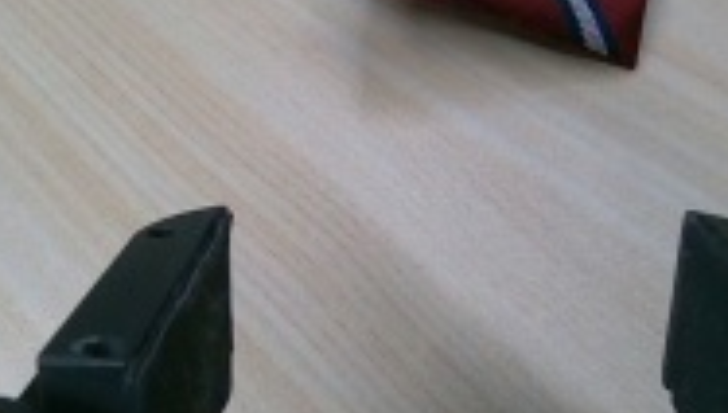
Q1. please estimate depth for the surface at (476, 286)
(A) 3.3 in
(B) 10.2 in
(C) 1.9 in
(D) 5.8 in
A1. D

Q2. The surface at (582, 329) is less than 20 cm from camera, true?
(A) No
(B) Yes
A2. B

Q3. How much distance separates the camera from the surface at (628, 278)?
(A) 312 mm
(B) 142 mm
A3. B

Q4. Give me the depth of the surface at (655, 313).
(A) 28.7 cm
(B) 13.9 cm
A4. B

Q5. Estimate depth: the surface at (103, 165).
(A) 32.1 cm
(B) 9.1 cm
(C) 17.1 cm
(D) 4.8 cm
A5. C

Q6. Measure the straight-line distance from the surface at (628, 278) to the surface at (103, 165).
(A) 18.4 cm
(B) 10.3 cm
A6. B

